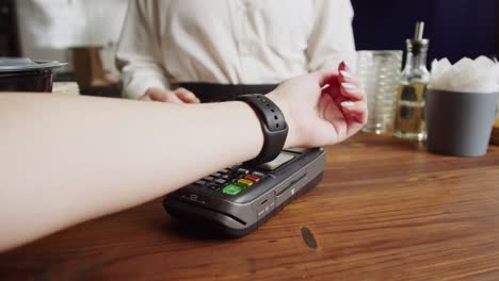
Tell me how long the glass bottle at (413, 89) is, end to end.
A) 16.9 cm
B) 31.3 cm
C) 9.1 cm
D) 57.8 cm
A)
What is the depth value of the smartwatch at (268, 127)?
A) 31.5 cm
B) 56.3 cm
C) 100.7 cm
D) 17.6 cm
B)
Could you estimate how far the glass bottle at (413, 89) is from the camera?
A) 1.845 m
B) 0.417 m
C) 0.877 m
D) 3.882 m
C)
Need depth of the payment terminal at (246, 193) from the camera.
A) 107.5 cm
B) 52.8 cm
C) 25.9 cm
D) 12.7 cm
B)
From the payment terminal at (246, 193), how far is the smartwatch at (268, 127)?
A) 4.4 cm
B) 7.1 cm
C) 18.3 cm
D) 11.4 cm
B)
